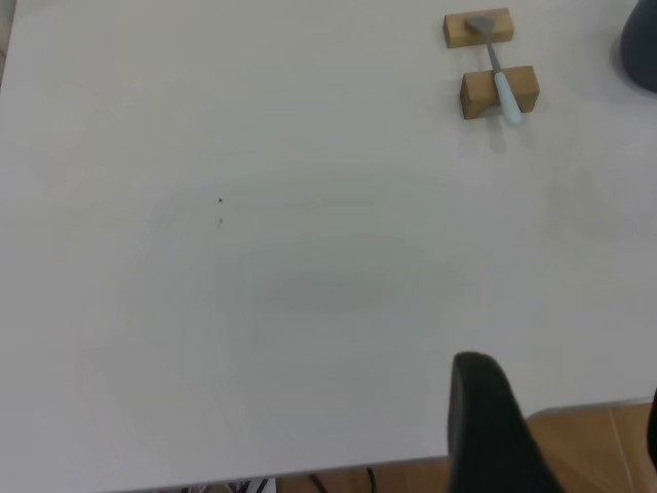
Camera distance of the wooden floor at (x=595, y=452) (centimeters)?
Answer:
116.9 cm
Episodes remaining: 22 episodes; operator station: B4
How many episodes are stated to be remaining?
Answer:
22 episodes
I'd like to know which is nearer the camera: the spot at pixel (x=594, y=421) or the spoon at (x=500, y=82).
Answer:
the spoon at (x=500, y=82)
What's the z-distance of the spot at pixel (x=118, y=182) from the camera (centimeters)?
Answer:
57.1 cm
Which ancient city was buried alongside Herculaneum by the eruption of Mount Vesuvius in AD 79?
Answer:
The ancient city of Pompeii was buried by that eruption.
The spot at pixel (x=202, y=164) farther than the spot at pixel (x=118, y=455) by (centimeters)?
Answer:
10.6 cm
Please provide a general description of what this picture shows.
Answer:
The picture shows a mostly empty white table viewed from above, with a utensil with a light blue handle resting on two wooden blocks, part of a dark object at the upper right, and black gripper fingers at the lower right.
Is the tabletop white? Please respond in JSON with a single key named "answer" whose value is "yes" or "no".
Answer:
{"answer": "yes"}
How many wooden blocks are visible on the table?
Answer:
There are two wooden blocks on the table.
